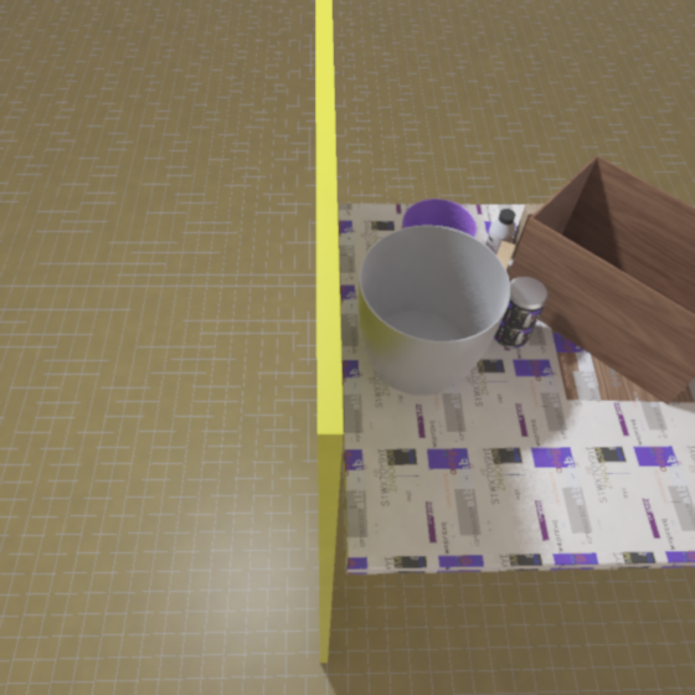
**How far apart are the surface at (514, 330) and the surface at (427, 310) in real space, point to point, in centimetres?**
15.9 centimeters

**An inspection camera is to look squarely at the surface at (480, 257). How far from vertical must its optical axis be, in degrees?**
89 deg

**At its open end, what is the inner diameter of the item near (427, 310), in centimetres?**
21.8 centimeters

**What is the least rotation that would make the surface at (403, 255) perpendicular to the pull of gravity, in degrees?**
87 deg

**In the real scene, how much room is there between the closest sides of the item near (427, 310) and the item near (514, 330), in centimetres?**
2.8 centimeters

